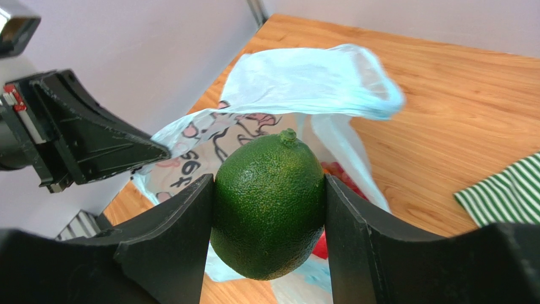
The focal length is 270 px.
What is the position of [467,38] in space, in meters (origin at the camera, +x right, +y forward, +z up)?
(0.370, 0.510, 0.213)

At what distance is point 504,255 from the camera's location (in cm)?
3.4

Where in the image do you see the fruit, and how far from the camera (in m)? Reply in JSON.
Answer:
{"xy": [269, 204], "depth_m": 0.122}

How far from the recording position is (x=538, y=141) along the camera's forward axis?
40.7cm

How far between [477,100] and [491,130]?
62 millimetres

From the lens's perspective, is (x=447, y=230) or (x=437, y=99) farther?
(x=437, y=99)

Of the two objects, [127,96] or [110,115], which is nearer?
[110,115]

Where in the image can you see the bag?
[305, 82]

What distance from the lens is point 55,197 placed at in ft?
2.048

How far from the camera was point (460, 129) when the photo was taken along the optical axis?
17.87 inches

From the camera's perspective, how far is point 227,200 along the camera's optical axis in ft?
0.424

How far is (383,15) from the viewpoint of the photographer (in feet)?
1.908

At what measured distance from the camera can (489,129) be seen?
0.438 m

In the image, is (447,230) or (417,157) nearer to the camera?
(447,230)

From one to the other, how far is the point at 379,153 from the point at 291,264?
399 millimetres

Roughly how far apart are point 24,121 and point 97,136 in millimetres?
52

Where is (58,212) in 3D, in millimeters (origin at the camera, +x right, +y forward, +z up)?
(-504, 639, -143)

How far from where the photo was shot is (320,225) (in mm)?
134

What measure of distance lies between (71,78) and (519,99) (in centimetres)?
62.1
